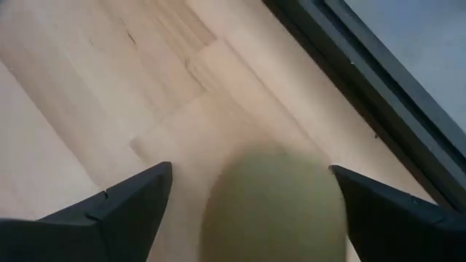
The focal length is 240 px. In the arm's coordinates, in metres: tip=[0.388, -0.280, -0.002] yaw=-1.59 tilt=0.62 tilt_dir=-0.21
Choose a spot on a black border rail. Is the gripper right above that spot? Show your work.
Black border rail: at (378, 109)
Where the gripper would land: (250, 174)
Gap right in the picture ≈ 0.065 m
Gap up in the picture ≈ 0.033 m
Picture right, in the arm's axes = (cos(yaw), sin(yaw)) = (cos(-1.59), sin(-1.59)) = (-0.019, -1.000)
Picture up, in the arm's axes = (-sin(yaw), cos(yaw)) = (1.000, -0.019)
Move = gap right × picture right + gap up × picture up = 0.065 × (-0.019, -1.000) + 0.033 × (1.000, -0.019) = (0.032, -0.066) m
New position = tip + move = (0.388, -0.280) + (0.032, -0.066) = (0.420, -0.346) m
Distance to move = √(0.032² + (-0.066)²) = 0.073 m
Lined up (within 0.02 m)? 0.073 ≥ 0.02, so no
